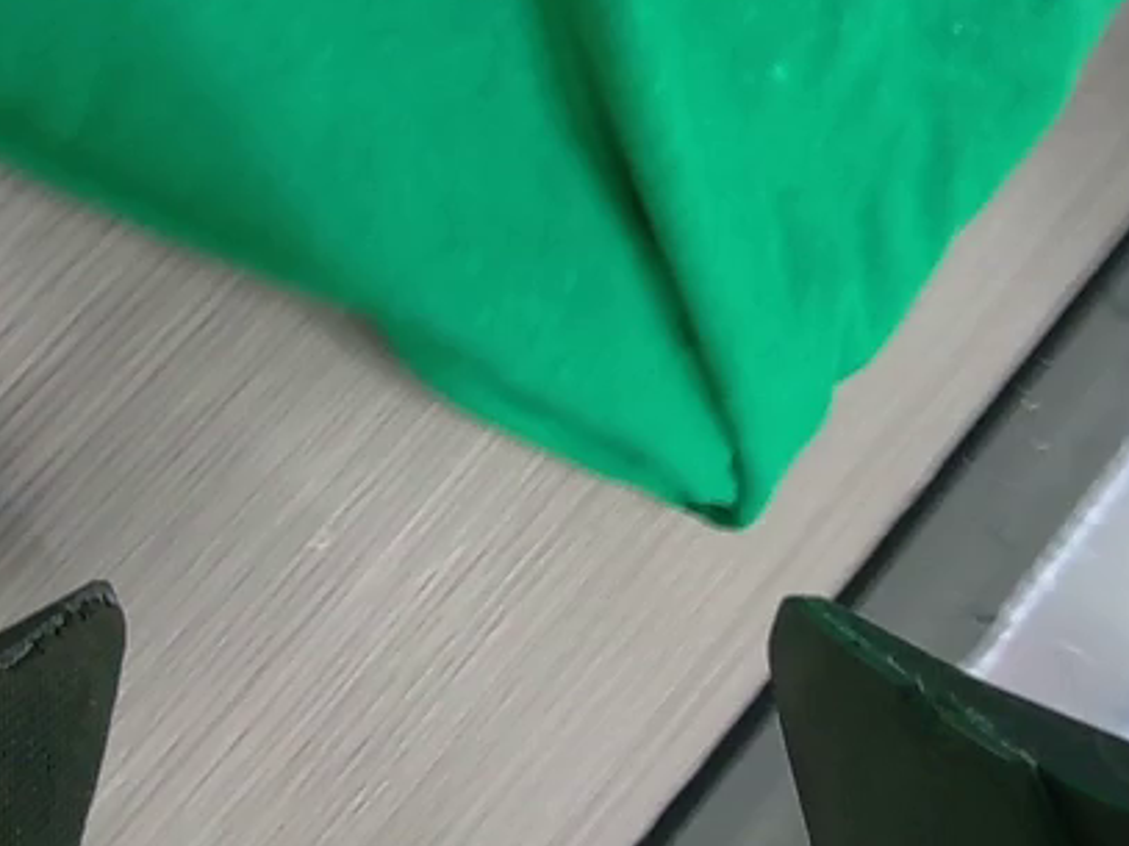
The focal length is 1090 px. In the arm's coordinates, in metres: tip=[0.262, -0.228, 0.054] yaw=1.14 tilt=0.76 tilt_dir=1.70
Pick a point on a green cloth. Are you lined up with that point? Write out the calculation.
Green cloth: pixel (628, 101)
Where the gripper would land, going straight down: (288, 483)
Error right in the image ≈ 0.048 m
Error up in the image ≈ 0.060 m
Image right, in the arm's axes = (cos(yaw), sin(yaw)) = (cos(1.14), sin(1.14)) = (0.418, 0.909)
Image up, in the arm's axes = (-sin(yaw), cos(yaw)) = (-0.909, 0.418)
Move = error right × image right + error up × image up = 0.048 × (0.418, 0.909) + 0.060 × (-0.909, 0.418) = (-0.034, 0.069) m
Target = tip + move = (0.262, -0.228) + (-0.034, 0.069) = (0.228, -0.159) m
Distance to move = √((-0.034)² + 0.069²) = 0.077 m
Lined up (within 0.02 m)? 0.077 ≥ 0.02, so no
